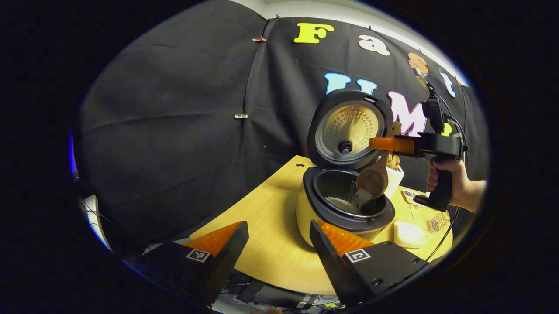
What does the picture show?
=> A fisheye view of a hand-held gripper near an open rice cooker on a table, in front of a black cloth with colorful letters.
Compute the depth of the open rice cooker at (x=345, y=205) in camera coordinates. [cm]
=> roughly 39.4cm
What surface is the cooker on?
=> It is on a light wooden table.
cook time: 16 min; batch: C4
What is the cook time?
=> The cook time is 16 min.
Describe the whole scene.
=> A rice cooker with its lid open stands on a light wooden table, and a small cup is held over its pot. On the right, a hand grips a black and orange hand-held gripper, and another gripper's fingers show at the bottom. Black cloth hangs behind, with colorful letters on it.
For the log: distance between the point at (x=374, y=179) and the surface at (x=268, y=130)? [cm]
=> roughly 74.7cm
Which is at less depth: the desk at (x=270, y=217) or the surface at (x=236, y=64)?
=> the desk at (x=270, y=217)
Let me know whether the point at (x=374, y=179) is farther from the camera than 17cm. Yes or no?
=> yes
